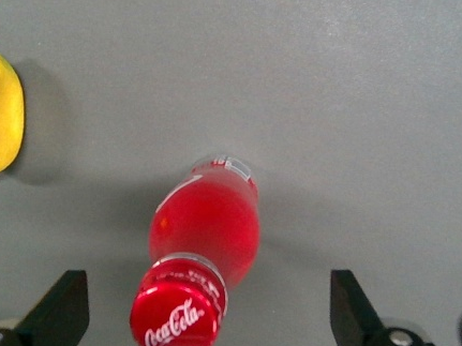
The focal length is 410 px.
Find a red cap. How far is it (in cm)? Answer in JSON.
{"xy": [180, 301], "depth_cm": 11.1}
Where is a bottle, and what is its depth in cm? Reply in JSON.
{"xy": [205, 226], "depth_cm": 15.4}
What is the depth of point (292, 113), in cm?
29.0
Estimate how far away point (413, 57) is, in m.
0.284
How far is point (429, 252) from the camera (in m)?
0.295
